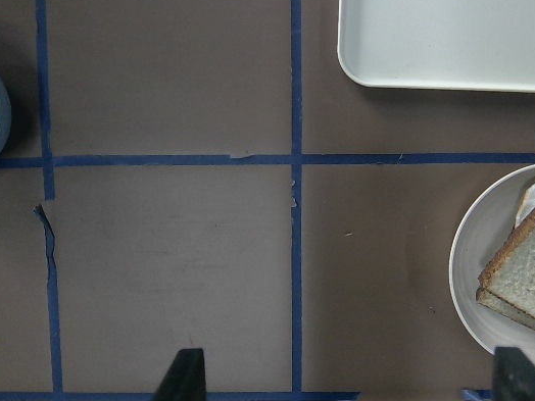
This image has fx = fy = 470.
Distance of the plate at <469, 260> from the gripper fingertips?
A. 33.1 centimeters B. 16.1 centimeters
A.
